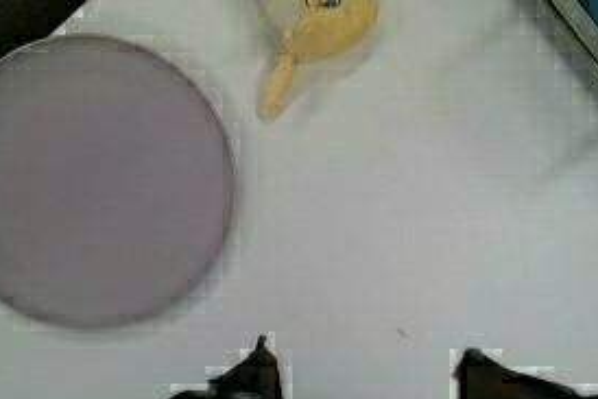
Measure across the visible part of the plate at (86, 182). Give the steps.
Physical span ≈ 24.0 cm
Opposite edges: (87, 33), (87, 325)
Span in the image = 325 − 33 = 292 px
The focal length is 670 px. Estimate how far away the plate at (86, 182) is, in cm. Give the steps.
Distance = focal length × physical span / span in the image = 670 × 24.0 / 292 = 55.1 cm
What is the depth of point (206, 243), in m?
0.563
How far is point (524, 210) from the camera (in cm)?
58.9
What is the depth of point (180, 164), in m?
0.558
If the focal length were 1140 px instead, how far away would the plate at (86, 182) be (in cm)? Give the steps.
Distance = focal length × physical span / span in the image = 1140 × 24.0 / 292 = 93.7 cm
